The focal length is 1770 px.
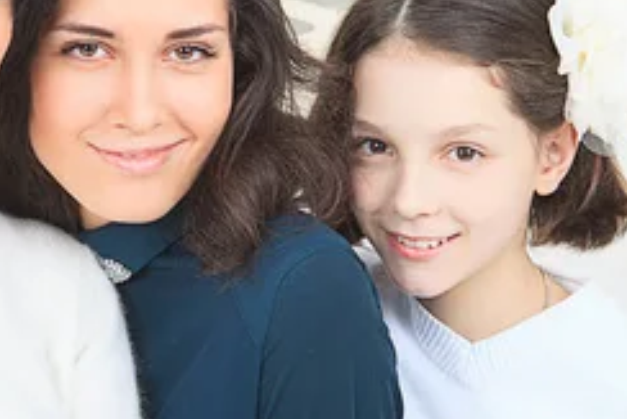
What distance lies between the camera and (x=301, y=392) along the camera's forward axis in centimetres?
136

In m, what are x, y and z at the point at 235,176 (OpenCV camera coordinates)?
(-0.06, -0.03, 1.45)

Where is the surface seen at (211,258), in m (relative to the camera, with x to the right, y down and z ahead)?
(-0.08, 0.04, 1.42)

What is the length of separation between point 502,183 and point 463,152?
4 centimetres

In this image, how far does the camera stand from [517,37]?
5.20ft

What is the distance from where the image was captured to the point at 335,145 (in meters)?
1.57

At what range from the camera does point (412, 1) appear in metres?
1.59

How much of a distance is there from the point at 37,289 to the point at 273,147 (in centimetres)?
24

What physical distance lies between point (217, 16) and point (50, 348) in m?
0.29

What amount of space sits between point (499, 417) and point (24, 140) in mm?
480

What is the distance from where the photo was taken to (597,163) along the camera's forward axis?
5.71 feet

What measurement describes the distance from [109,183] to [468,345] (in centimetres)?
39

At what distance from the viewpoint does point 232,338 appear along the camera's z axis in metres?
1.39

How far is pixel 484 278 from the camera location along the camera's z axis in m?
1.62

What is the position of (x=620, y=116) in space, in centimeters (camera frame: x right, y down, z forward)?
(27, -8, 159)

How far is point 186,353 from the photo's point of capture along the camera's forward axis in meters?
1.42

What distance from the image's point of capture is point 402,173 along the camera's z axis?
1.55 m

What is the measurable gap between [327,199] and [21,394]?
360 mm
